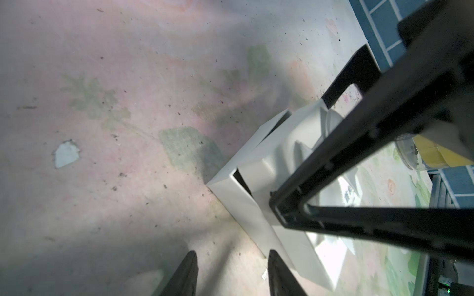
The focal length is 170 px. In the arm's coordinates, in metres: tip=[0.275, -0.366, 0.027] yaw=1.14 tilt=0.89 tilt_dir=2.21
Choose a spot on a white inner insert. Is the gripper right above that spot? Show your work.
White inner insert: at (269, 159)
Going straight down, the gripper lands at: (223, 249)
Offset right in the image ≈ 0.004 m
Offset up in the image ≈ 0.045 m
Image right, in the arm's axes = (cos(yaw), sin(yaw)) = (cos(1.14), sin(1.14)) = (0.418, 0.909)
Image up, in the arm's axes = (-sin(yaw), cos(yaw)) = (-0.909, 0.418)
Move = offset right · image right + offset up · image up = 0.004 · (0.418, 0.909) + 0.045 · (-0.909, 0.418) = (-0.039, 0.022) m
Target = tip + move = (0.275, -0.366) + (-0.039, 0.022) = (0.236, -0.344) m
Length of the move = √((-0.039)² + 0.022²) = 0.045 m
Lined up (within 0.02 m)? 0.045 ≥ 0.02, so no
